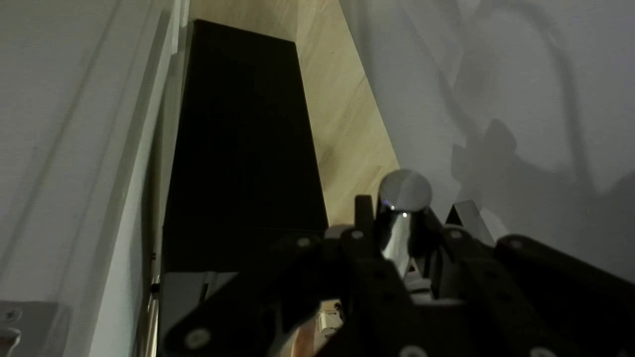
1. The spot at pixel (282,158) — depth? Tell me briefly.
I'd estimate 0.703 m.
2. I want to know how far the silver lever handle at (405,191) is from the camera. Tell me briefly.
I'd estimate 0.144 m.
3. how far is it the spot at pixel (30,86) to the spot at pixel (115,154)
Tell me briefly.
~0.094 m
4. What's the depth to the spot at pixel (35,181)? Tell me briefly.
Looks like 0.245 m.
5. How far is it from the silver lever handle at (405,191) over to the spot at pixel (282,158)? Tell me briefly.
It comes to 0.571 m.
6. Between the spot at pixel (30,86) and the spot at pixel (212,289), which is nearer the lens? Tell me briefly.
That would be the spot at pixel (30,86).
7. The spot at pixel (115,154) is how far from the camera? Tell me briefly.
Estimated at 0.283 m.
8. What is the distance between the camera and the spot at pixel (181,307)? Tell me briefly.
0.551 m from the camera.
